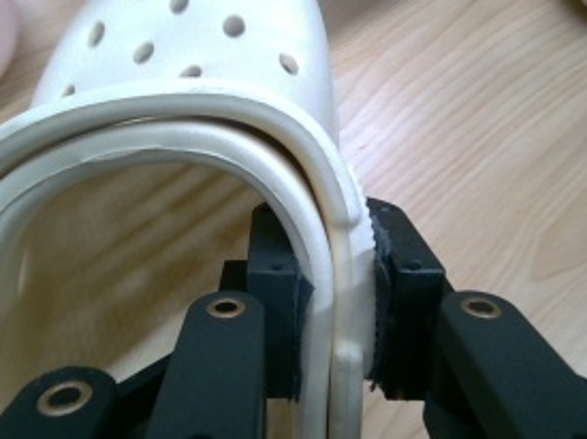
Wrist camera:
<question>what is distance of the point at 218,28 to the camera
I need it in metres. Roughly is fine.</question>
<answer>About 0.12 metres.</answer>
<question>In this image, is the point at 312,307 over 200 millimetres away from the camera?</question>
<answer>No.</answer>
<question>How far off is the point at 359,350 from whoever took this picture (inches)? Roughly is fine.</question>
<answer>About 3 inches.</answer>
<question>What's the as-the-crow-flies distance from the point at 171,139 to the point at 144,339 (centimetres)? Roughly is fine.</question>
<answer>About 10 centimetres.</answer>
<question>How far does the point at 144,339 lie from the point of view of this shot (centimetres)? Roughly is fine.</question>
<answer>About 16 centimetres.</answer>
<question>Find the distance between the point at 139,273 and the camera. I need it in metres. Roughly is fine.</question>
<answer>About 0.17 metres.</answer>
